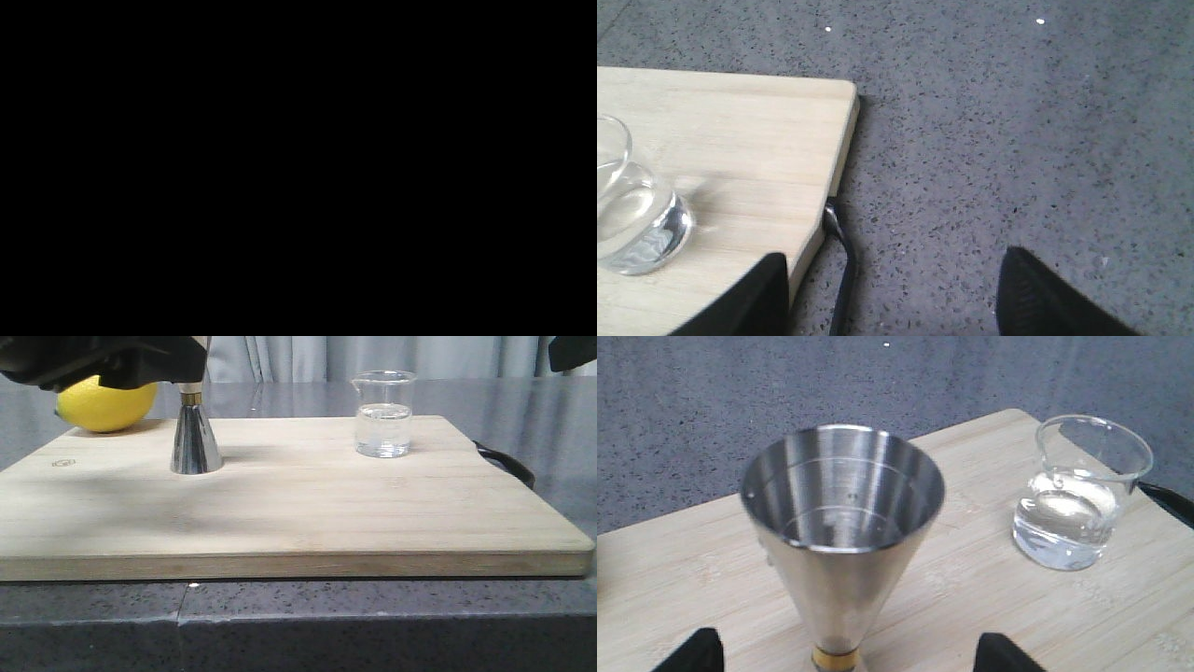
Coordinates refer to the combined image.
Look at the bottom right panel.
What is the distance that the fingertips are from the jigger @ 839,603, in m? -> 0.014
